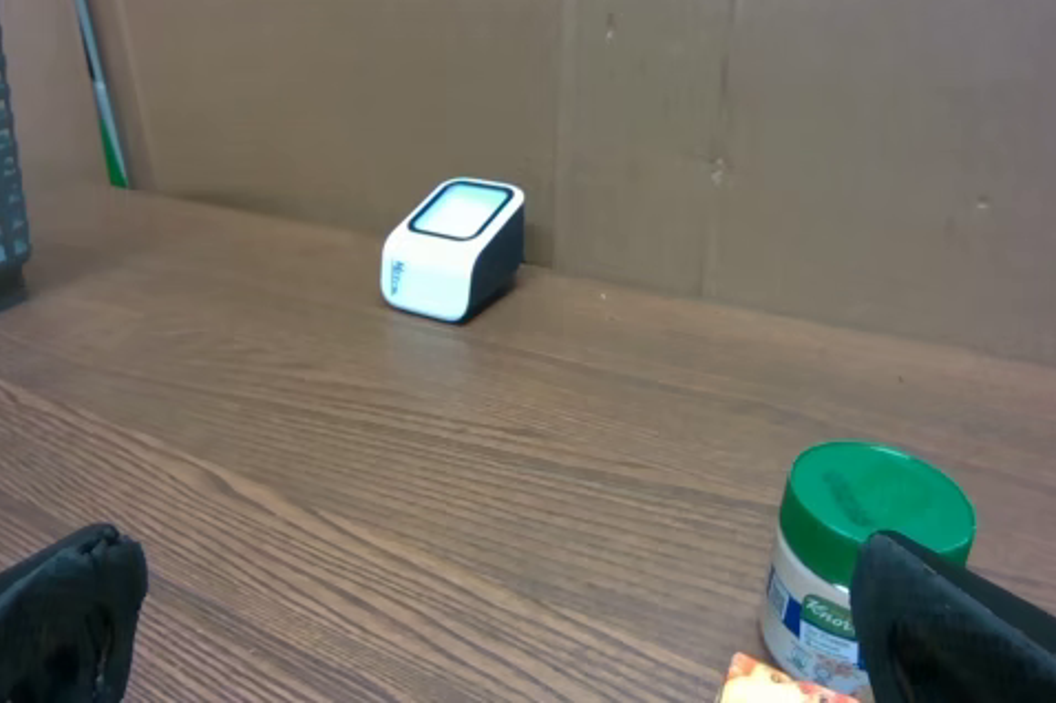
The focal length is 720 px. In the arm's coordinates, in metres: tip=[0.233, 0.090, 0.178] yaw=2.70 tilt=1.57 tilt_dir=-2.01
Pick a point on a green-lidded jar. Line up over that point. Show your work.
Green-lidded jar: pixel (878, 491)
Spot straight below the gripper: below the image
Error right in the image ≈ 0.141 m
Error up in the image ≈ 0.148 m
Image right, in the arm's axes = (cos(yaw), sin(yaw)) = (cos(2.70), sin(2.70)) = (-0.904, 0.427)
Image up, in the arm's axes = (-sin(yaw), cos(yaw)) = (-0.427, -0.904)
Move = error right × image right + error up × image up = 0.141 × (-0.904, 0.427) + 0.148 × (-0.427, -0.904) = (-0.191, -0.074) m
New position = tip + move = (0.233, 0.090) + (-0.191, -0.074) = (0.042, 0.016) m
Distance to move = √((-0.191)² + (-0.074)²) = 0.205 m
Already lined up (within 0.02 m)? 0.205 ≥ 0.02, so no
